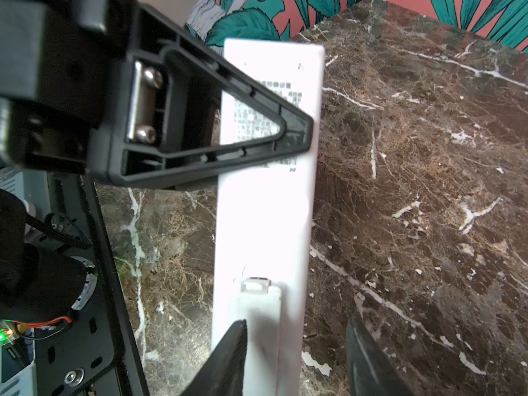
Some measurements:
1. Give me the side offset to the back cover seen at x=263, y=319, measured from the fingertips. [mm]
13mm left.
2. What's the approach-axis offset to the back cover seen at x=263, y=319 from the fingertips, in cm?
About 0.8cm.
